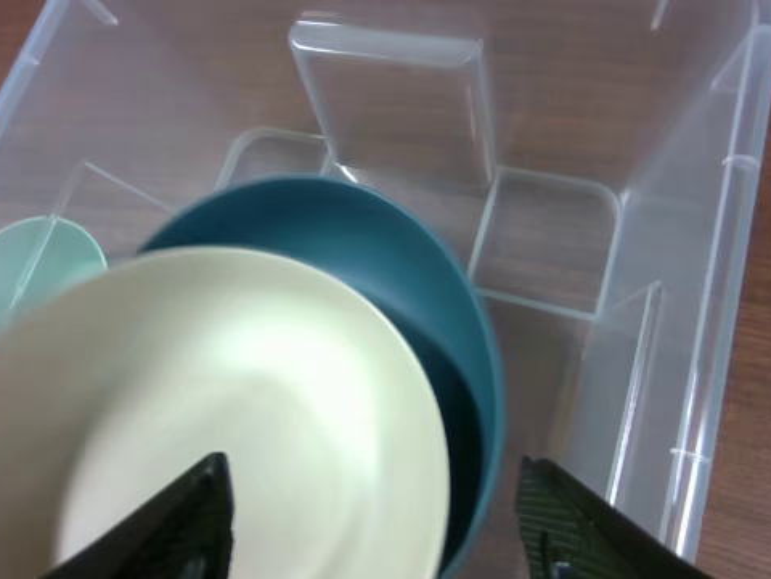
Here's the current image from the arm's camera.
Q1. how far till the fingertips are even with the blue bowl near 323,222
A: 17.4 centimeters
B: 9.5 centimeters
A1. A: 17.4 centimeters

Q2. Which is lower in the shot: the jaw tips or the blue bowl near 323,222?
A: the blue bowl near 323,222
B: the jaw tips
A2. B: the jaw tips

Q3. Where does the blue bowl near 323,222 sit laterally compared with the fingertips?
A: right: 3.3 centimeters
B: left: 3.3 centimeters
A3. B: left: 3.3 centimeters

